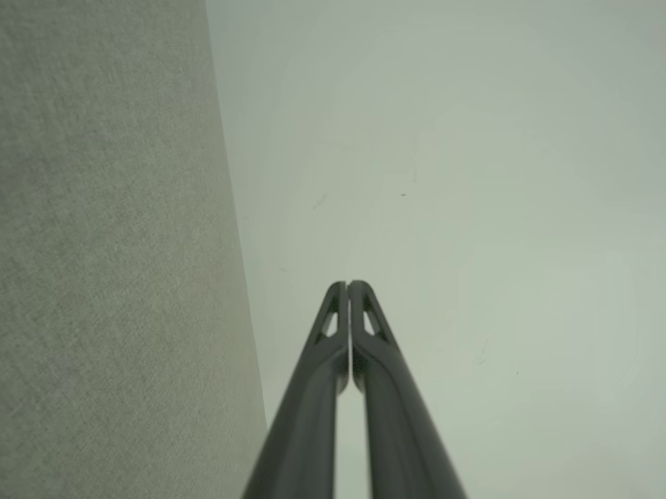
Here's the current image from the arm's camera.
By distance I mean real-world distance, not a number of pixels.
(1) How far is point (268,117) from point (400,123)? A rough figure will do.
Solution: 222mm
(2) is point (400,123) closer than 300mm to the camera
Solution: no
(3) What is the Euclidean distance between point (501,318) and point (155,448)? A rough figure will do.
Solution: 662mm
